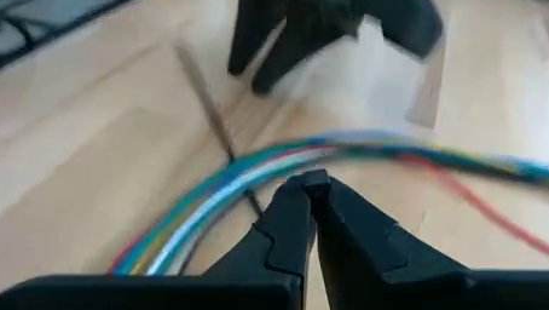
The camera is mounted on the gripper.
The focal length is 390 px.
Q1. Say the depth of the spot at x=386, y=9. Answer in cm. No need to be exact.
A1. 21 cm

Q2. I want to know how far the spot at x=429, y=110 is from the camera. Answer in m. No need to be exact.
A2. 0.26 m

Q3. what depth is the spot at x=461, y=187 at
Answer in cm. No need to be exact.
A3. 21 cm

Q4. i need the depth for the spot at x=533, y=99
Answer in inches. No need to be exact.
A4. 11 in

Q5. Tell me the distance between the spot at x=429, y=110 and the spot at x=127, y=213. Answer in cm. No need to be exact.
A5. 20 cm

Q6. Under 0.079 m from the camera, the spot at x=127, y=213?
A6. no

